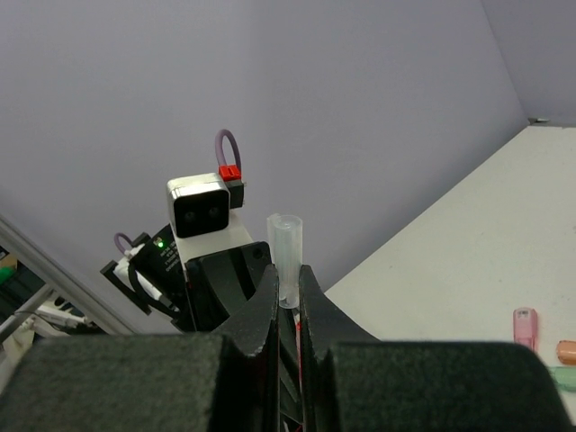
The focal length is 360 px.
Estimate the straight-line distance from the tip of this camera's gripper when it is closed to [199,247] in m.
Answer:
0.133

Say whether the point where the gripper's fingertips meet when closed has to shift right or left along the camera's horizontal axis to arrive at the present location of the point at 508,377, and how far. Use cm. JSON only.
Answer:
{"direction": "right", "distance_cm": 2.0}

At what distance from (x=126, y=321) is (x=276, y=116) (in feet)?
1.753

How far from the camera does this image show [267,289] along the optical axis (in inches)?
4.49

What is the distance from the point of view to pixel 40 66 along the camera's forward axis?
595mm

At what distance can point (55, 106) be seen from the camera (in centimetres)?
61.5

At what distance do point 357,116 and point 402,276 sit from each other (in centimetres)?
34.8

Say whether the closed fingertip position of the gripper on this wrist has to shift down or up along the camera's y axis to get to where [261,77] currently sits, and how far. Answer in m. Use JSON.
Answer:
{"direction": "up", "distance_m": 0.298}

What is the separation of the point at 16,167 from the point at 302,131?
535 mm

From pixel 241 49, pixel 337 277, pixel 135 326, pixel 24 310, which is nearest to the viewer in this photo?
pixel 241 49

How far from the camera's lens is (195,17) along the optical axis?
0.632 meters

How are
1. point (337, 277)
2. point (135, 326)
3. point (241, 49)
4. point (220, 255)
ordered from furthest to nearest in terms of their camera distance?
point (337, 277), point (135, 326), point (241, 49), point (220, 255)

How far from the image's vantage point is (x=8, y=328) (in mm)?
911

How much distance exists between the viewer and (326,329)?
81 mm

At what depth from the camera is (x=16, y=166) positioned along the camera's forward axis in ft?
2.055

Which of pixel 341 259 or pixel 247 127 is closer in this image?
pixel 247 127

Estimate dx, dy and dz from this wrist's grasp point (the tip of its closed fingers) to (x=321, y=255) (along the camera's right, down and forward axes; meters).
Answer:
(0.063, 0.060, 0.678)

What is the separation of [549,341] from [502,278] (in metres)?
0.127

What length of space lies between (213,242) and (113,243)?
53.1cm

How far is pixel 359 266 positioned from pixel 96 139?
0.590 m

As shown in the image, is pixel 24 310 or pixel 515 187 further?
pixel 24 310

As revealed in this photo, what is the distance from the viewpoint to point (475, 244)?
2.082 feet

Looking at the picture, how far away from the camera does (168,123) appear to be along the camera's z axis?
0.669 meters

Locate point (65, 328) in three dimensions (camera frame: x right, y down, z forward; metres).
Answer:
(-0.847, 0.395, 1.288)

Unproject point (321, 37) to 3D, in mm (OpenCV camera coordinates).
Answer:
(53, -365, 697)

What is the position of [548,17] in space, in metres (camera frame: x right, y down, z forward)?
(0.474, -0.382, 0.656)

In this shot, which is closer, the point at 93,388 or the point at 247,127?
the point at 93,388
